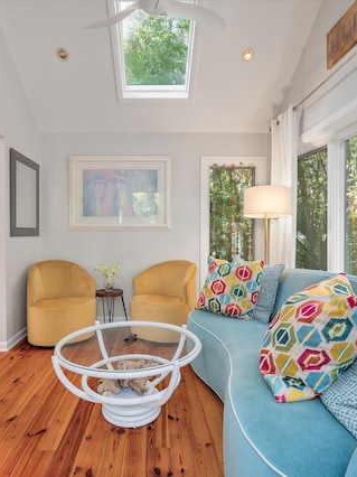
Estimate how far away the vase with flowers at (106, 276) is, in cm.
337.8
